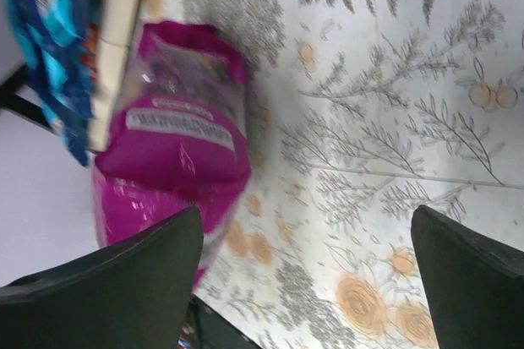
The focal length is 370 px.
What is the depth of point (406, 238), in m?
0.20
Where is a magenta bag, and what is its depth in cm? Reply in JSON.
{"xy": [171, 165], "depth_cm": 19.3}
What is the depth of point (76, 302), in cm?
6.9
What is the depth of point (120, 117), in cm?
19.8
